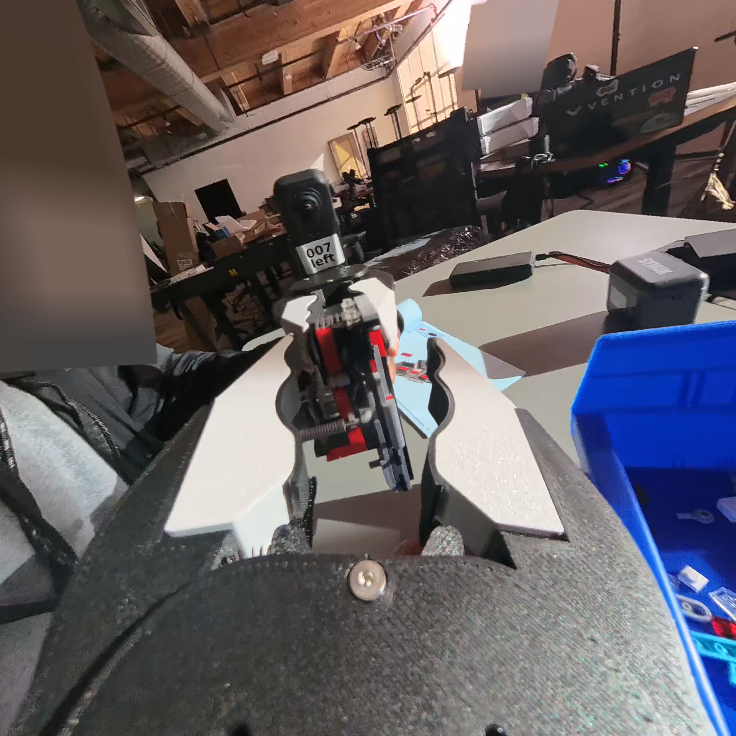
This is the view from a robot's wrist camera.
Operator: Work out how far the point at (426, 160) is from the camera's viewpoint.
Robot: 1.290m
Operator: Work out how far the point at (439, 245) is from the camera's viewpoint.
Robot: 1.101m
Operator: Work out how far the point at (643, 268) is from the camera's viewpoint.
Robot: 0.291m
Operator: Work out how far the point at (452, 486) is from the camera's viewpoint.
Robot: 0.070m
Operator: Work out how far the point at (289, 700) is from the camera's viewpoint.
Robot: 0.039m
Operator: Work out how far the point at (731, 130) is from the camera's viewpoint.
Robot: 1.208m
